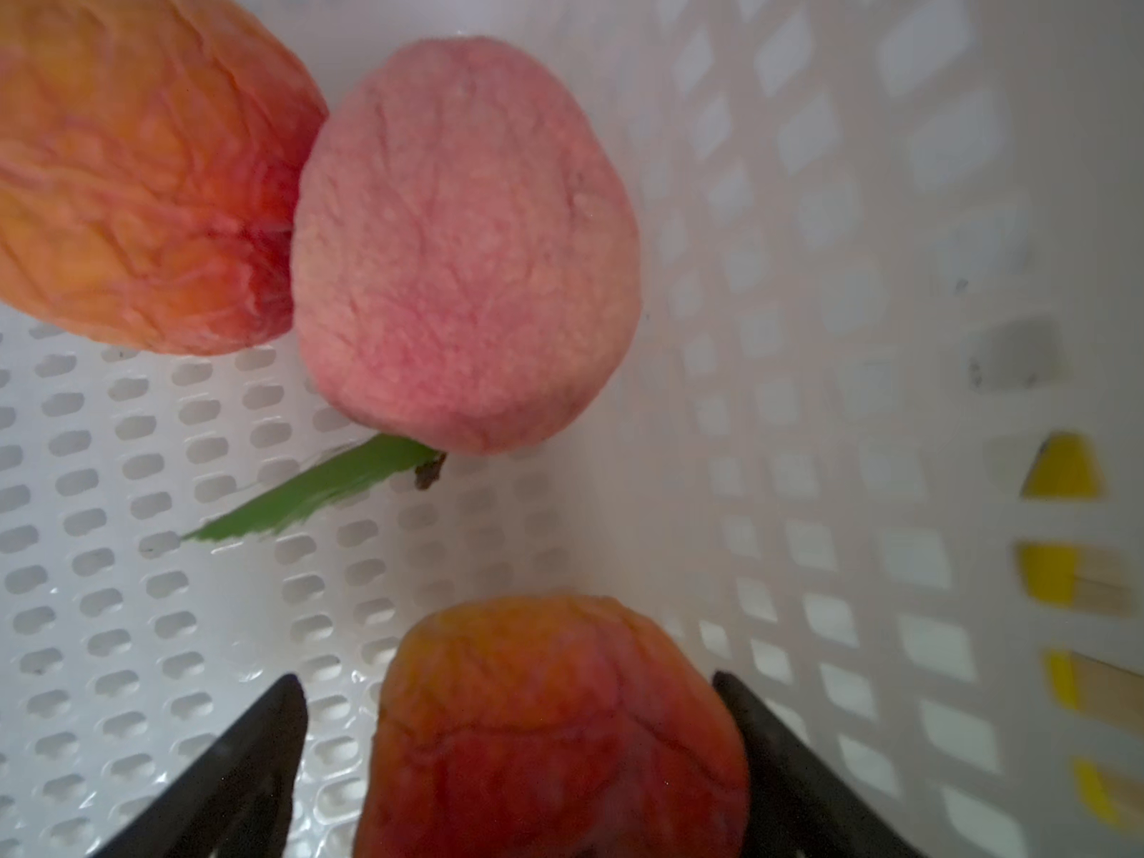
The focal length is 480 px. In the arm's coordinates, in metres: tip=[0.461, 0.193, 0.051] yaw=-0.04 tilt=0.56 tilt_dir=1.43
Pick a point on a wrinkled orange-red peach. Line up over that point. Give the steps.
Wrinkled orange-red peach: pixel (551, 735)
Going straight down, the gripper lands at: (507, 698)
Gap right in the image ≈ 0.004 m
Gap up in the image ≈ 0.007 m, ignoring height (the point only appears below the landing spot because of the viewpoint)
Image right, in the arm's axes = (cos(yaw), sin(yaw)) = (cos(-0.04), sin(-0.04)) = (0.999, -0.040)
Image up, in the arm's axes = (-sin(yaw), cos(yaw)) = (0.040, 0.999)
Move = gap right × image right + gap up × image up = 0.004 × (0.999, -0.040) + 0.007 × (0.040, 0.999) = (0.004, 0.007) m
Goal = tip + move = (0.461, 0.193) + (0.004, 0.007) = (0.465, 0.200) m
Distance to move = √(0.004² + 0.007²) = 0.008 m
Lined up before moving (within 0.02 m)? 0.008 < 0.02, so yes
